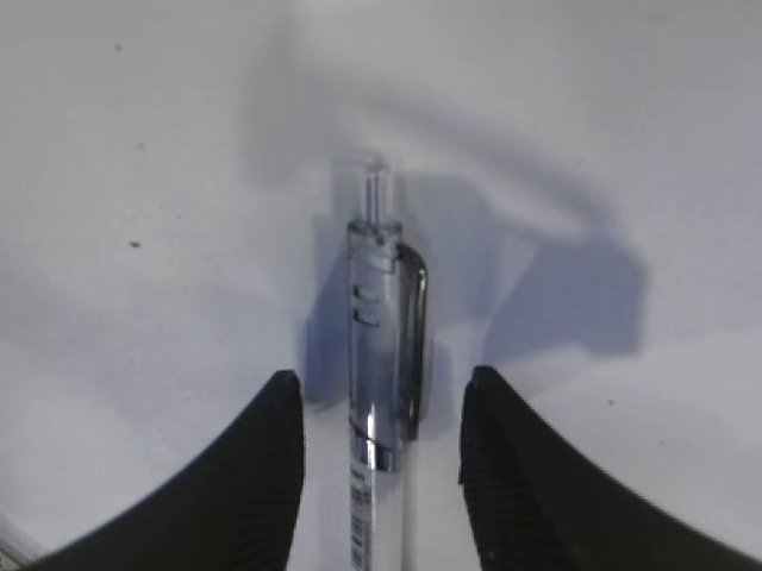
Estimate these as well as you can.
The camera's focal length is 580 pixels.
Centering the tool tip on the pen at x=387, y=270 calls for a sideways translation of 0.2 cm to the right.
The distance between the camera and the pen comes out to 11.3 cm.
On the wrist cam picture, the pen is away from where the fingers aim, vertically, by 2.5 cm up.
